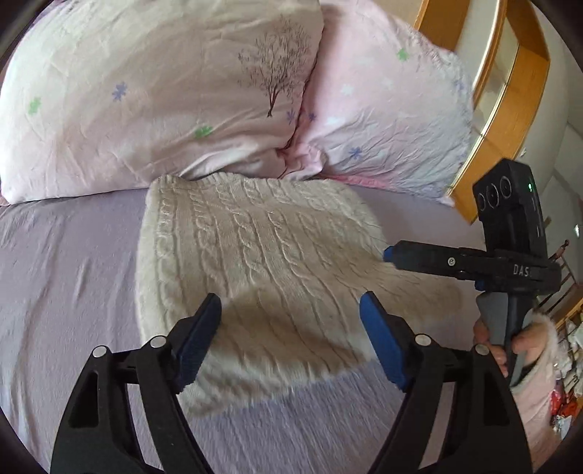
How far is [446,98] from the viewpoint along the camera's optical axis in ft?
0.939

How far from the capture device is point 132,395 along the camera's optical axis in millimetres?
95

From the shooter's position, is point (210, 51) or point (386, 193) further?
point (386, 193)

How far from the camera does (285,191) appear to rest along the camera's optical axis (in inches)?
9.69

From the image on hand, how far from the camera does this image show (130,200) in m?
0.220

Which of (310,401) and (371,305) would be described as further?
(310,401)

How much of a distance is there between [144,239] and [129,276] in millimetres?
47

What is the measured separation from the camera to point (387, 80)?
260 mm

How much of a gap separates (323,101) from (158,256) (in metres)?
0.309

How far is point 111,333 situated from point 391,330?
0.604 ft

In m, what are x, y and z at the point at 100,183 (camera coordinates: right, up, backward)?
(-0.226, 0.064, -0.191)

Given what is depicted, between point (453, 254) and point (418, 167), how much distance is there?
1.122 feet

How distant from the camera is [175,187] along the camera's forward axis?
0.220 m

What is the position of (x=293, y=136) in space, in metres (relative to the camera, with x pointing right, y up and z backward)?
(0.005, 0.164, -0.338)

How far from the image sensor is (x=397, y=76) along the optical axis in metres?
0.256

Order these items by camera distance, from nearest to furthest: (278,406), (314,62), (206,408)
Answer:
(206,408) → (278,406) → (314,62)

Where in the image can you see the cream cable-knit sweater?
(255, 247)

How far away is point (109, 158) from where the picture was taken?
0.178 m
